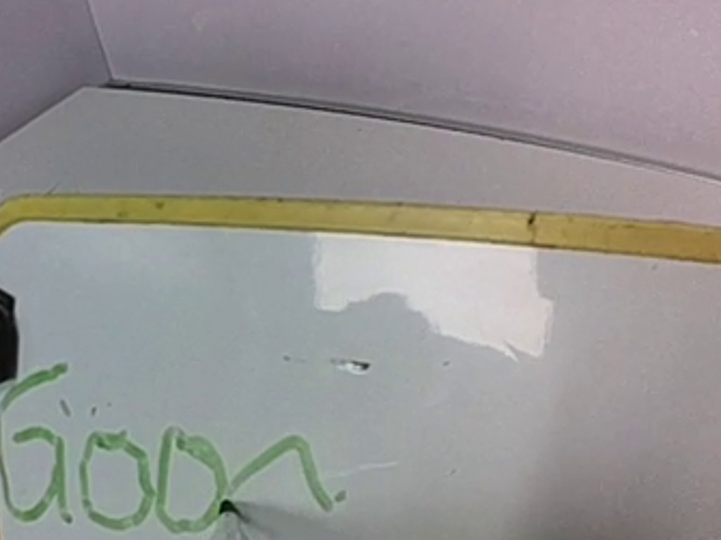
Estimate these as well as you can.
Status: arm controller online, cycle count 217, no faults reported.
**does the surface at <74, 519> sit further than 80 mm away from the lens**
yes

**Please determine how far apart the surface at <668, 446> and the surface at <26, 134> are.**
721 mm or so.

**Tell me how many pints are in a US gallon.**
Eight pints.

**So how far is the surface at <46, 3> from the board near <590, 513>?**
Estimated: 797 mm.

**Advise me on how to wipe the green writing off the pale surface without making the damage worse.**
Wipe gently with a soft cloth, keeping clear of the dark-edged hole and the peeled patch.

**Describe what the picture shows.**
A pale, worn panel with a yellow strip along its top has green handwritten letters at the lower left, a whiter torn-looking patch and a few small dark marks.

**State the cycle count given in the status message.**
The cycle count is 217.

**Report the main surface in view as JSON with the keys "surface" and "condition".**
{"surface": "pale grey-white panel", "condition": "marked and worn"}

